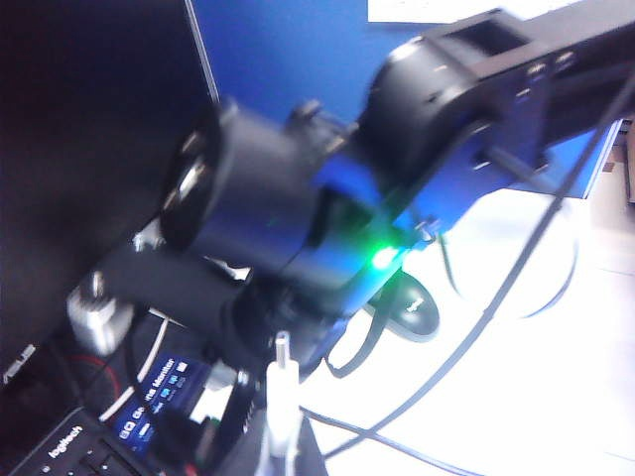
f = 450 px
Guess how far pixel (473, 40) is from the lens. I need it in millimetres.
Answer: 185
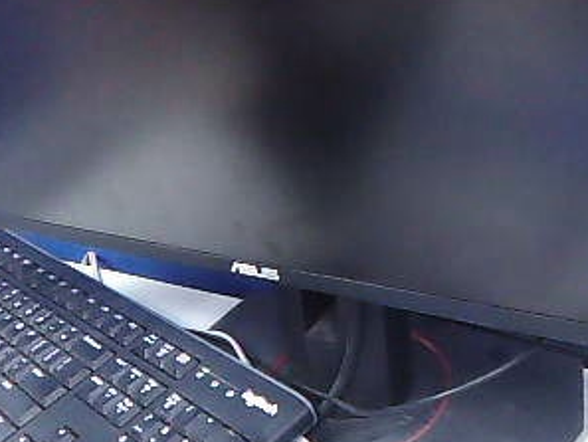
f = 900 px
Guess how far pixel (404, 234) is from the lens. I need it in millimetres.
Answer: 382
